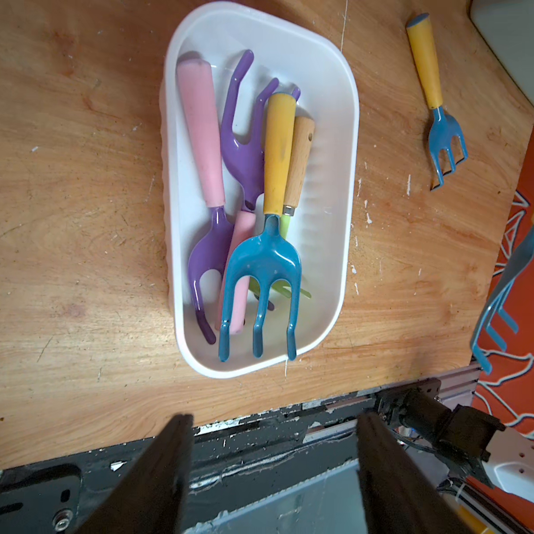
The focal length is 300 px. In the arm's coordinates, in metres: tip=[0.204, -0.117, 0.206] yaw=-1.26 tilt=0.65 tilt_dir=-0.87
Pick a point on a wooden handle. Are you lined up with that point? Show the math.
Wooden handle: at (303, 127)
Where the gripper would land if it went straight down: (138, 277)
Offset right in the image: about 0.149 m
Offset up in the image: about 0.117 m
Image right, in the arm's axes = (cos(yaw), sin(yaw)) = (cos(-1.26), sin(-1.26)) = (0.306, -0.952)
Image up, in the arm's axes = (-sin(yaw), cos(yaw)) = (0.952, 0.306)
Move = offset right * image right + offset up * image up = 0.149 * (0.306, -0.952) + 0.117 * (0.952, 0.306) = (0.157, -0.106) m
Target = tip + move = (0.204, -0.117) + (0.157, -0.106) = (0.361, -0.223) m
Distance to move = sqrt(0.157^2 + (-0.106)^2) = 0.189 m
Lined up (within 0.02 m)? 0.189 >= 0.02, so no
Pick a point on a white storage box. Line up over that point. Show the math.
White storage box: at (226, 28)
Where the gripper would land if it went straight down: (138, 277)
Offset right in the image: about 0.060 m
Offset up in the image: about 0.164 m
Image right, in the arm's axes = (cos(yaw), sin(yaw)) = (cos(-1.26), sin(-1.26)) = (0.306, -0.952)
Image up, in the arm's axes = (-sin(yaw), cos(yaw)) = (0.952, 0.306)
Move = offset right * image right + offset up * image up = 0.060 * (0.306, -0.952) + 0.164 * (0.952, 0.306) = (0.174, -0.007) m
Target = tip + move = (0.204, -0.117) + (0.174, -0.007) = (0.378, -0.124) m
Distance to move = sqrt(0.174^2 + (-0.007)^2) = 0.174 m
Lined up before the move (within 0.02 m)? 0.174 >= 0.02, so no
